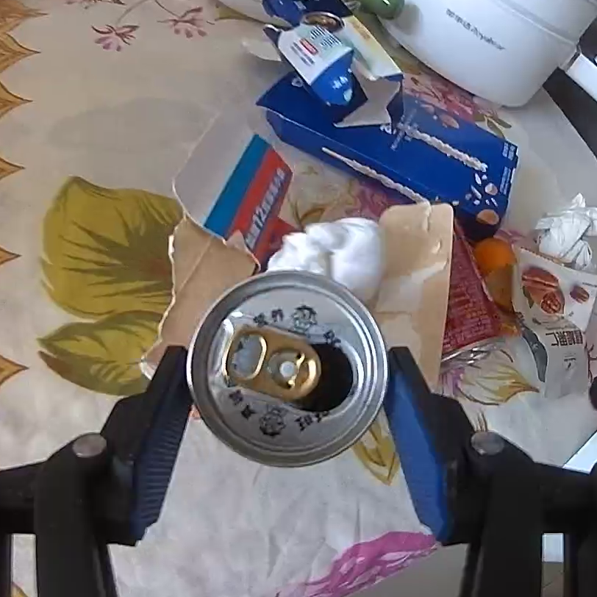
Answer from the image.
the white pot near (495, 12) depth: 336 mm
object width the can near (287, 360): 47 mm
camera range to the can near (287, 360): 100 mm
